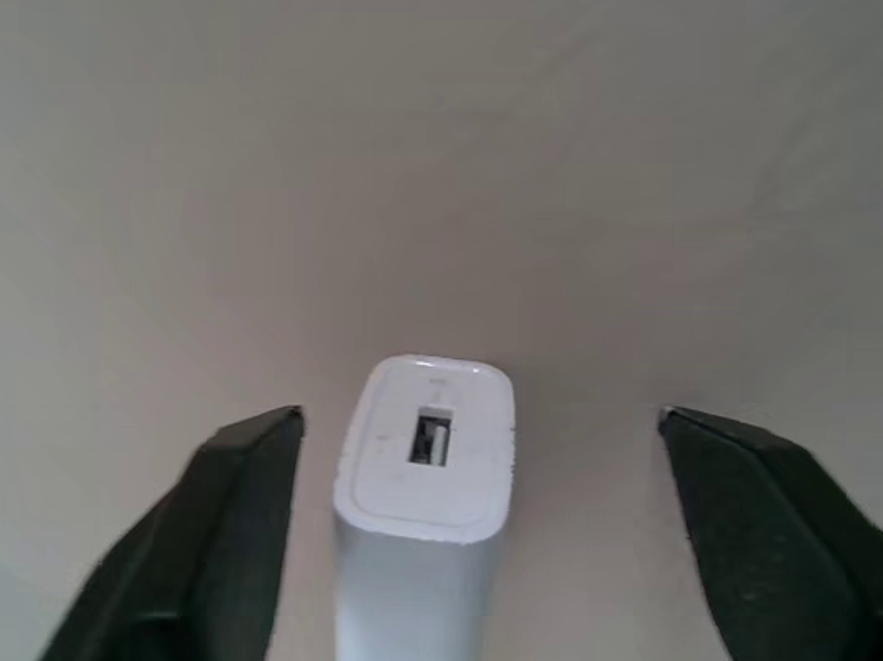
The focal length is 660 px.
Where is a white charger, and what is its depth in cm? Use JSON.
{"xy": [420, 545], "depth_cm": 8.5}
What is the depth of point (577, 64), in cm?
8.0
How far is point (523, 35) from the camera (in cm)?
7.9
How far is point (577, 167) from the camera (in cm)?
8.8
